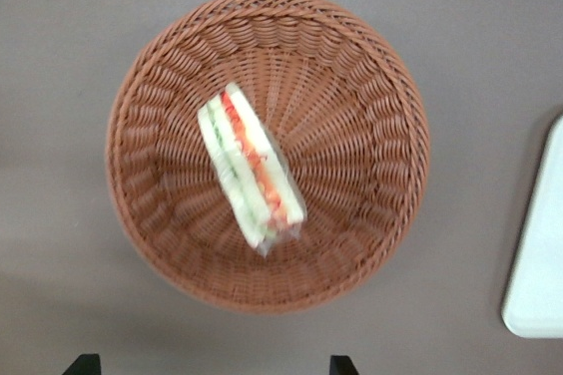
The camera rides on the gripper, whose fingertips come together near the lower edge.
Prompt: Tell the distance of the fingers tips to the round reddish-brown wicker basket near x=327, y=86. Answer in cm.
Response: 28.9 centimeters

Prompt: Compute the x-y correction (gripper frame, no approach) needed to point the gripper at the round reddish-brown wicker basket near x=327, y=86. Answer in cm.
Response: 8.9 centimeters right, then 15.8 centimeters up

